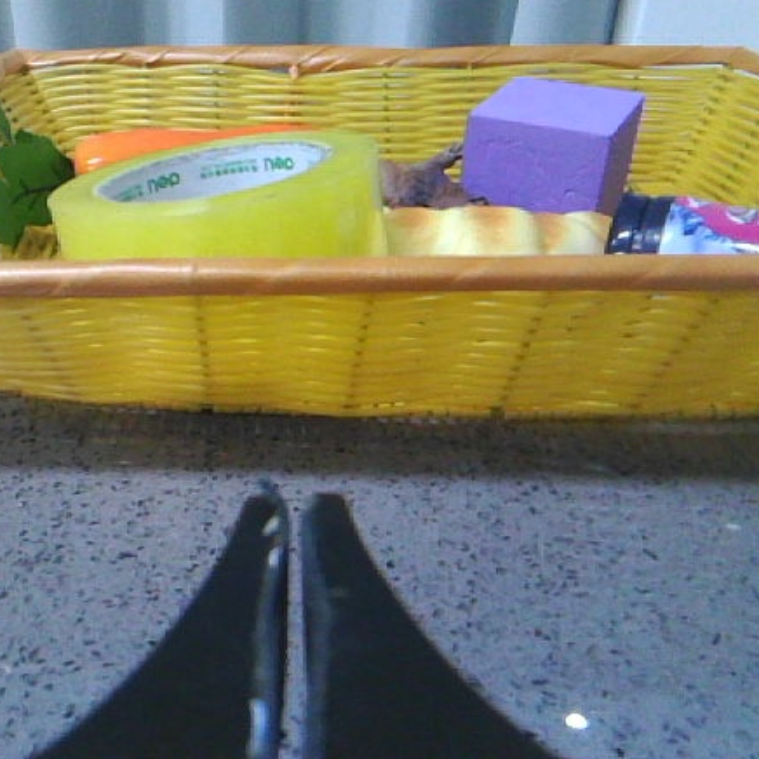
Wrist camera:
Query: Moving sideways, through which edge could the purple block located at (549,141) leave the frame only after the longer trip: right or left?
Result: Left.
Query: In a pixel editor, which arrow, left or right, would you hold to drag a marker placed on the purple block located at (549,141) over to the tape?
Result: Left.
